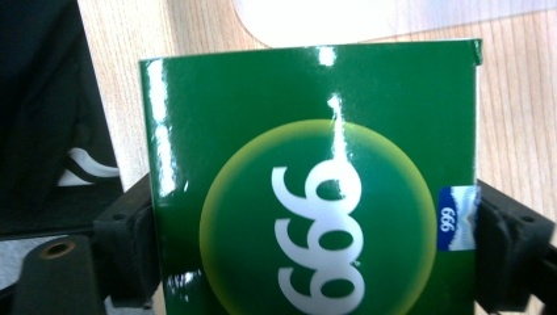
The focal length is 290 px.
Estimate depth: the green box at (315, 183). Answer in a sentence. From the lens, the green box at (315, 183) is about 2.6 in away.
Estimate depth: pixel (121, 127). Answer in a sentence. From the lens, pixel (121, 127) is about 5.3 in away.
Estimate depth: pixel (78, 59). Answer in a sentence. From the lens, pixel (78, 59) is about 8.2 in away.
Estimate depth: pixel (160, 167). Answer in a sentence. From the lens, pixel (160, 167) is about 2.6 in away.
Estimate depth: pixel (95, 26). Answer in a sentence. From the lens, pixel (95, 26) is about 5.1 in away.
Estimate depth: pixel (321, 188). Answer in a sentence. From the lens, pixel (321, 188) is about 2.6 in away.
